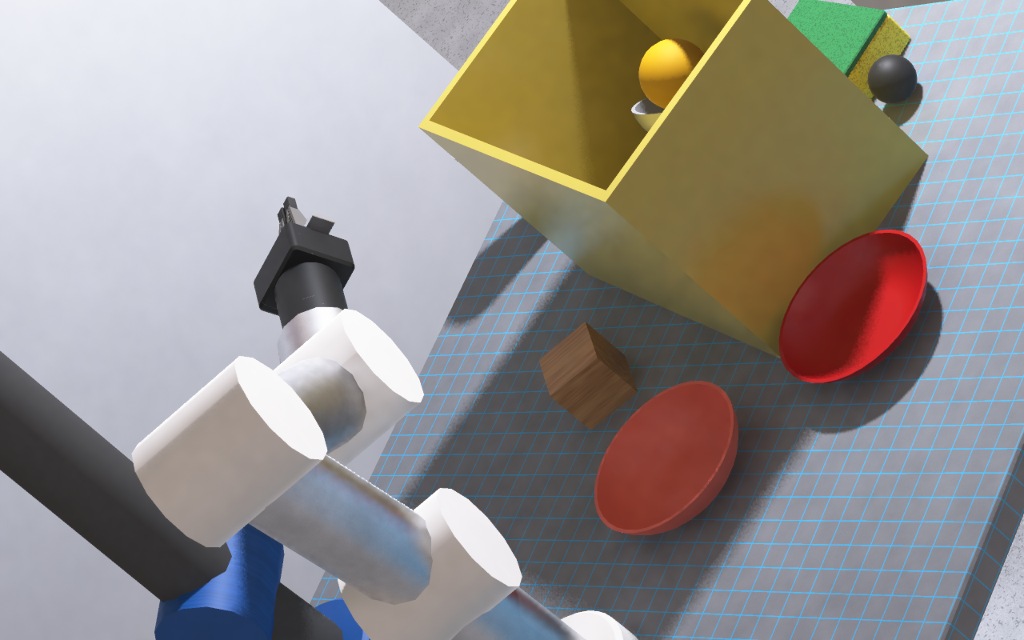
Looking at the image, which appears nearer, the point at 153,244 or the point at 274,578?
the point at 274,578

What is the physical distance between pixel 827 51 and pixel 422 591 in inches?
24.86

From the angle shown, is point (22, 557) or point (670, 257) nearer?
point (670, 257)

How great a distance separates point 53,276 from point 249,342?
21.9cm

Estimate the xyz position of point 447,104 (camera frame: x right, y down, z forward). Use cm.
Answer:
(-5.3, -17.7, 299.2)

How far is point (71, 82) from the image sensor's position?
3203mm

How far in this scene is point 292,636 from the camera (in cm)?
294.4

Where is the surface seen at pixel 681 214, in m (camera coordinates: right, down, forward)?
(0.129, -0.081, 2.778)

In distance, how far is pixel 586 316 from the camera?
307.8cm

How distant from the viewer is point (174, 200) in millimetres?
3270

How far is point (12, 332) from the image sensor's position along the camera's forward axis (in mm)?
3154

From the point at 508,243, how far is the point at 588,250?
23.9cm

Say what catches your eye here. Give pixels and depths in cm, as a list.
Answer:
- bowl (854,307): 282.8 cm

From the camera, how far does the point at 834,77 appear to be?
281.9cm

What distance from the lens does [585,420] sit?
2973 mm

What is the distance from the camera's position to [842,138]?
2837 millimetres

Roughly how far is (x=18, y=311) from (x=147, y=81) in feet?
0.819
